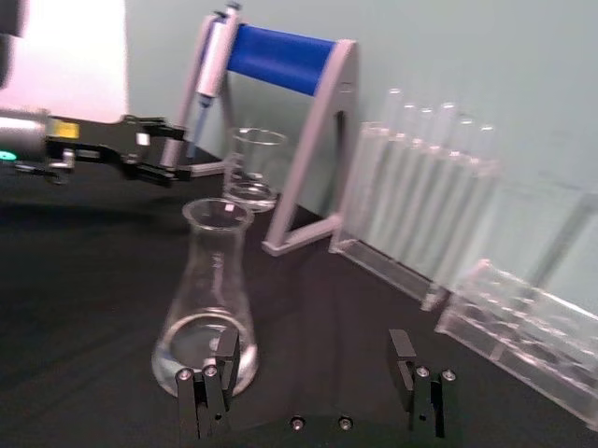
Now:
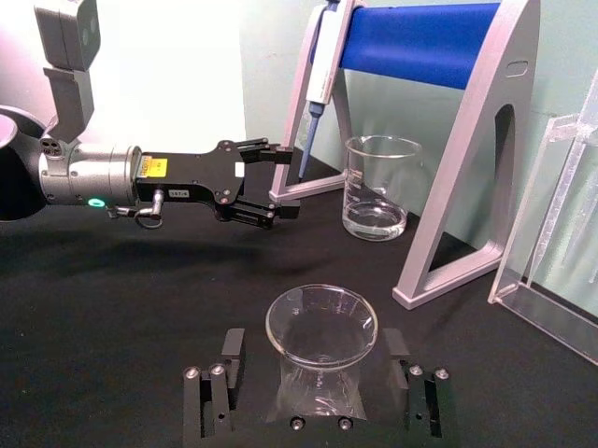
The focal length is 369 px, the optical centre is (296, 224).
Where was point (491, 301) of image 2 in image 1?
[333, 251]
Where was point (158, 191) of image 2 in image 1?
[69, 150]
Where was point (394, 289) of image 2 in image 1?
[263, 242]
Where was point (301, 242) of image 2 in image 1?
hidden
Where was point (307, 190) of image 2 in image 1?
[195, 172]
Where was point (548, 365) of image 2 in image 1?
[363, 286]
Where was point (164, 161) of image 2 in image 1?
[74, 125]
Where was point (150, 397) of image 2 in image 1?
[65, 315]
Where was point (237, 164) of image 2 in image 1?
[140, 135]
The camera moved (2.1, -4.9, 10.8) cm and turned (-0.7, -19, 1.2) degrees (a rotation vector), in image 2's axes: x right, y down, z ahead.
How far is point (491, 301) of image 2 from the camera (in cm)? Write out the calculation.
Same point in image 1: (333, 251)
Lens distortion: small
Without the rotation = (333, 251) rotated by (0.7, 19, -1.2) degrees = (466, 247)
Parallax in y = 247 - 301 = -54 px
Pixels from centre = 247 - 224 = 23 px
Depth = (focal length * move down - pixels from centre * move ahead) / parallax = (369 * (-4.9) - 23 * 10.8) / (-54) = (-1808.1 - 248.4) / (-54) = -2056.5 / (-54) = 38.1 cm
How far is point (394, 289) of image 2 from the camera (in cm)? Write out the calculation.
Same point in image 1: (263, 242)
Lens distortion: small
Without the rotation = (263, 242) rotated by (0.7, 19, -1.2) degrees = (388, 237)
Parallax in y = 237 - 289 = -52 px
Pixels from centre = 237 - 224 = 13 px
Depth = (focal length * move down - pixels from centre * move ahead) / parallax = (369 * (-4.9) - 13 * 10.8) / (-52) = (-1808.1 - 140.4) / (-52) = -1948.5 / (-52) = 37.5 cm
